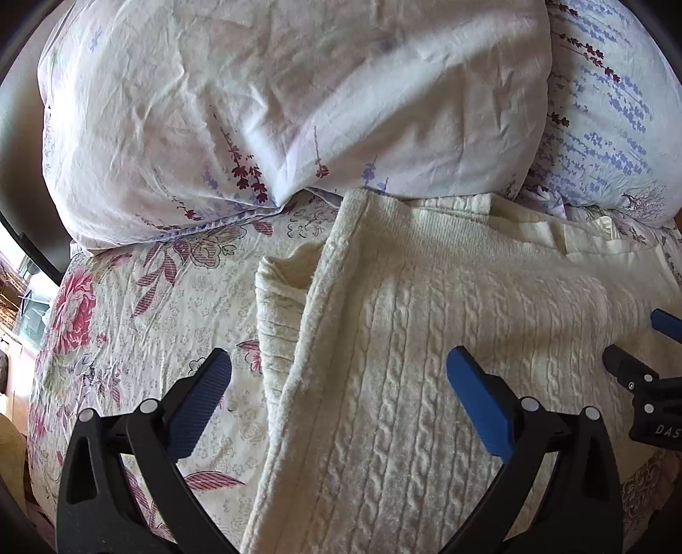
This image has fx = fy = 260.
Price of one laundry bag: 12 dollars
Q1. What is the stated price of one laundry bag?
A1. The stated price of one laundry bag is 12 dollars.

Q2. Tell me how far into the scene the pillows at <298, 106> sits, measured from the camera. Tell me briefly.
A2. Estimated at 4.6 inches.

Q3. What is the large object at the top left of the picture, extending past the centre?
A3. A pillow

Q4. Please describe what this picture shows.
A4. The picture shows a cream cable-knit garment lying on floral bedding in front of two pillows, with black gripper fingers bearing blue pads in the foreground.

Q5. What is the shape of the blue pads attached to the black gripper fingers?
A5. The blue pads are roughly rectangular with rounded corners.

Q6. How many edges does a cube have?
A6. Twelve edges

